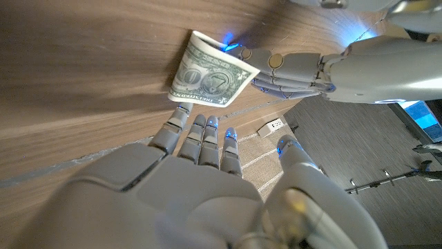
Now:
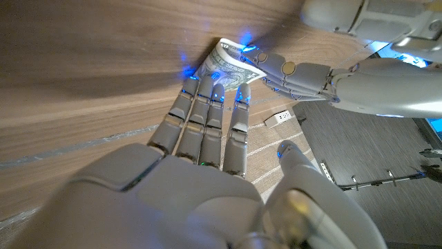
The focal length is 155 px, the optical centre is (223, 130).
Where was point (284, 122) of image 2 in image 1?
[277, 131]
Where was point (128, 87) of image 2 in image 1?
[92, 96]
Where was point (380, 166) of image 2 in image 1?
[375, 167]
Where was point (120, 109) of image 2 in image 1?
[86, 124]
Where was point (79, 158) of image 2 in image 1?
[43, 187]
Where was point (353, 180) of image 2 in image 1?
[352, 183]
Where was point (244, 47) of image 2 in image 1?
[226, 46]
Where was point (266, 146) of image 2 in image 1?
[261, 156]
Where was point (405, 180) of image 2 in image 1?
[402, 178]
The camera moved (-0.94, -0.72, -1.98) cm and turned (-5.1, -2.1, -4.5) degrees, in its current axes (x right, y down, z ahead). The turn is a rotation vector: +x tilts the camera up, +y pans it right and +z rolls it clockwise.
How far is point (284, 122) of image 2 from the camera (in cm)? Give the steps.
Match in image 1: (277, 131)
Lens distortion: small
Corrected for the turn = (277, 131) rotated by (5.1, 2.1, 4.5) degrees = (284, 122)
Parallax in x = 284 - 284 = 0 px, too small to triangulate
Depth by eye: about 87.3 cm
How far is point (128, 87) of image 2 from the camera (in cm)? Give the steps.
Match in image 1: (92, 96)
Lens distortion: small
Corrected for the turn = (92, 96) rotated by (5.1, 2.1, 4.5) degrees = (102, 72)
Parallax in x = 102 - 128 = -26 px
Pixels from centre = 102 - 223 = -121 px
Depth = (focal length * move right - pixels from centre * move ahead) / parallax = (155 * (-0.94) - (-121) * (-1.98)) / (-26) = (-145.7 - 239.58) / (-26) = -385.28 / (-26) = 14.8 cm
